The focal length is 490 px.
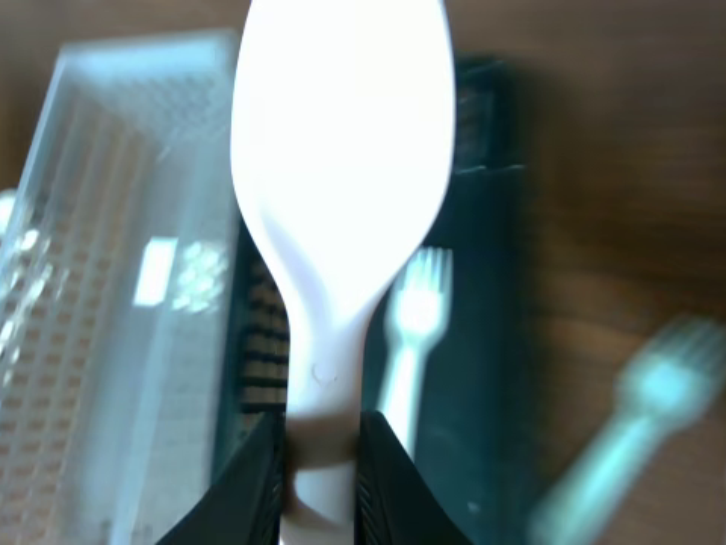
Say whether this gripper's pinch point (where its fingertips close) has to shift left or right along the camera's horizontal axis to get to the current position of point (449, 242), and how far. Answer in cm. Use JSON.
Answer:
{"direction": "right", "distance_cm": 5.7}

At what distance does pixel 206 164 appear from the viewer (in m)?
0.33

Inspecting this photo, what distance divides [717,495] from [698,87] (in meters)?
0.20

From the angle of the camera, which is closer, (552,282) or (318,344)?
(318,344)

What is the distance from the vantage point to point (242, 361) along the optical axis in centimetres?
26.3

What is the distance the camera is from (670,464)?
0.24 m

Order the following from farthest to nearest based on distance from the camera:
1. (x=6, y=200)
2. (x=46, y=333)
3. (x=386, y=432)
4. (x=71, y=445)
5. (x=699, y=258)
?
(x=6, y=200) > (x=71, y=445) > (x=46, y=333) > (x=699, y=258) > (x=386, y=432)

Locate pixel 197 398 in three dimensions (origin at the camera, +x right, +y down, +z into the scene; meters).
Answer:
(-0.101, 0.077, 0.289)

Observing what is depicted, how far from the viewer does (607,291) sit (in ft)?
0.86

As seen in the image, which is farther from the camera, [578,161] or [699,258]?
[578,161]

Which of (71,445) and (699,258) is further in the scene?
(71,445)

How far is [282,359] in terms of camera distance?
282 millimetres

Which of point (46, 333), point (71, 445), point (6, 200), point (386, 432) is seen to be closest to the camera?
point (386, 432)

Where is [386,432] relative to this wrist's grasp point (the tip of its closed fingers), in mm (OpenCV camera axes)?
(13, -7, -9)

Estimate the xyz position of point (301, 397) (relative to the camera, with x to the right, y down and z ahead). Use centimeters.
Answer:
(-1.2, 2.4, 9.2)

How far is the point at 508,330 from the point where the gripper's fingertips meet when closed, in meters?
0.19

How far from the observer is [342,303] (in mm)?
95

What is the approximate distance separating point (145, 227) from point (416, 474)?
0.31 meters

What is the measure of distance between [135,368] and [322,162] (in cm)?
27.0

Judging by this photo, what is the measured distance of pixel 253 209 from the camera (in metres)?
0.09

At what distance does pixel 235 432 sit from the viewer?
10.07 inches

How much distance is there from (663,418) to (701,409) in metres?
0.02

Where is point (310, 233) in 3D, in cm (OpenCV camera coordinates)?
(-1.0, -0.7, 9.3)

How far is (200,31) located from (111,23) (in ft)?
0.30

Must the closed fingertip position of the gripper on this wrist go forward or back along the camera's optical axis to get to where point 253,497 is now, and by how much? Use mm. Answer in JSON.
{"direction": "back", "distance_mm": 30}

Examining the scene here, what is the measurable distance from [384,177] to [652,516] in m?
0.23

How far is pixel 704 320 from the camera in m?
0.25
